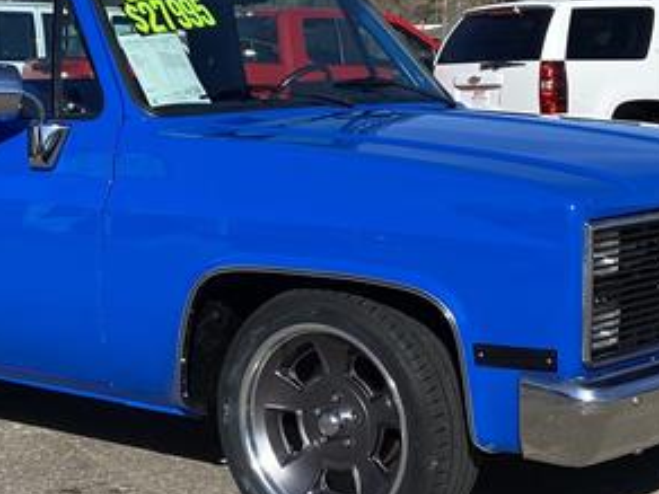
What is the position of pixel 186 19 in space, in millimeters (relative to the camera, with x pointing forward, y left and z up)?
(5031, 496, 792)

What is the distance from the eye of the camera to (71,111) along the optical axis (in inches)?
193

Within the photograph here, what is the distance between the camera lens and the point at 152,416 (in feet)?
20.4

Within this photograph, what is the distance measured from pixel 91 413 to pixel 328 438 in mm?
2047

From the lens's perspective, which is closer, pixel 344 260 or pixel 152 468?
pixel 344 260

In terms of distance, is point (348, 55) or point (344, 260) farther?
point (348, 55)

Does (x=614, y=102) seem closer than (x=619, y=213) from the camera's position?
No

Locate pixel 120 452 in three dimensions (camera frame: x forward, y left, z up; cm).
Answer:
(562, 80, -79)

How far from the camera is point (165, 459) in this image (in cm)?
552

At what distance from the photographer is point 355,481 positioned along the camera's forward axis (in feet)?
14.6

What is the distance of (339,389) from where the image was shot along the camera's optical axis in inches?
173

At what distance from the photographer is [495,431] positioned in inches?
158

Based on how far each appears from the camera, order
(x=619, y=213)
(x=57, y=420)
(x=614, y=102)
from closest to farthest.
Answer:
(x=619, y=213) < (x=57, y=420) < (x=614, y=102)

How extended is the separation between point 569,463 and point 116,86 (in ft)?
6.20

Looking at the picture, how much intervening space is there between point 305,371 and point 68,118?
3.90 ft

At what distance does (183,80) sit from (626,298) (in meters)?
1.68

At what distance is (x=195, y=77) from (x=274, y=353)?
1.06 m

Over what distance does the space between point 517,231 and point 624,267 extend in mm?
348

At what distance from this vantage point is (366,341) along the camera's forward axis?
418 cm

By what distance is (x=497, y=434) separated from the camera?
13.1 ft

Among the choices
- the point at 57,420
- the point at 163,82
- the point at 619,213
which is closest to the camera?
the point at 619,213

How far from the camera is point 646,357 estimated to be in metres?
4.16

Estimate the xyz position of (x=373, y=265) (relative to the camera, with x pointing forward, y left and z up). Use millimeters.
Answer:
(4094, -121, -49)
